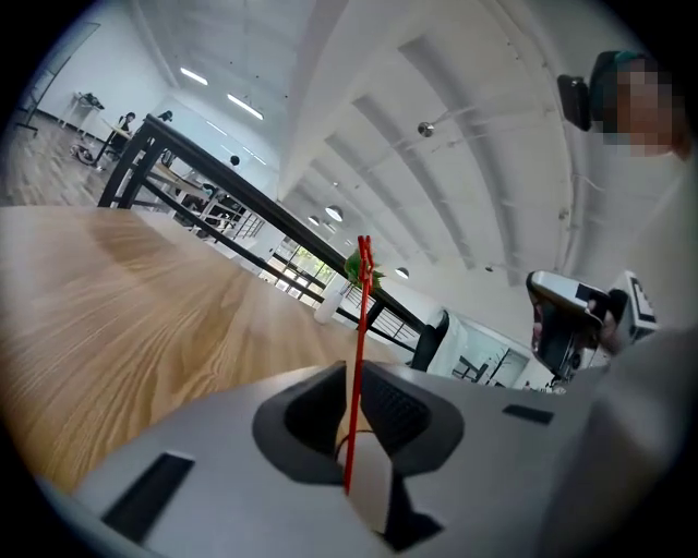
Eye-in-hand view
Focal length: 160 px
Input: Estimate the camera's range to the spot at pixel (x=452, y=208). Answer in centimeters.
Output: 324.0 centimeters
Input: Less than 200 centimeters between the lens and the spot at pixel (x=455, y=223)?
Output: No
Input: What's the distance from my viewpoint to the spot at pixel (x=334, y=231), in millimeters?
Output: 7131 millimeters
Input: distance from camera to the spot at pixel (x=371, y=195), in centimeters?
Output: 437.8 centimeters
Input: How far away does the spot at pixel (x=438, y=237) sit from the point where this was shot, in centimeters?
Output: 422.0 centimeters
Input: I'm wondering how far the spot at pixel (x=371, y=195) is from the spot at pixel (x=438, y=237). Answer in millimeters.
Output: 2243 millimeters
